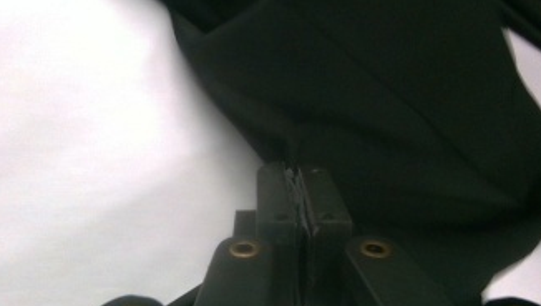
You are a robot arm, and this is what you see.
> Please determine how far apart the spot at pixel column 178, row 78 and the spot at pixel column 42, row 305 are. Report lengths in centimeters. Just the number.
8.6
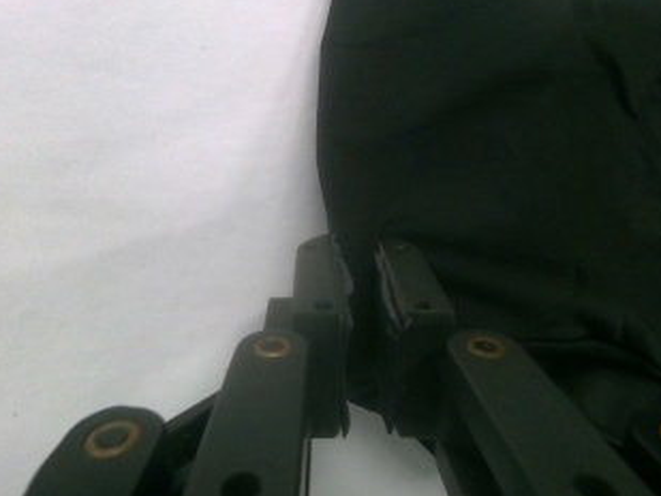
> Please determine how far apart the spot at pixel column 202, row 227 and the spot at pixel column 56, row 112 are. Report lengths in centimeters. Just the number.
4.9
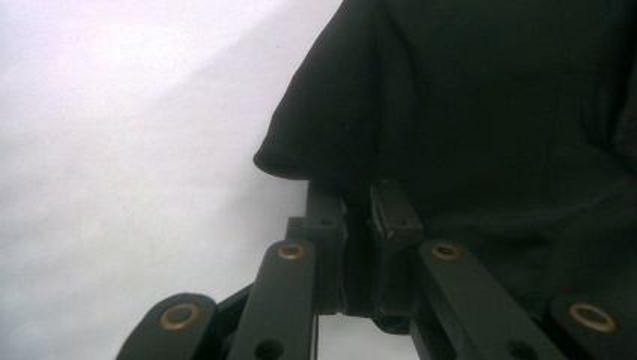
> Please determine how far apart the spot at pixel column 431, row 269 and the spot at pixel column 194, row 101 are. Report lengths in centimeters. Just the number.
11.1
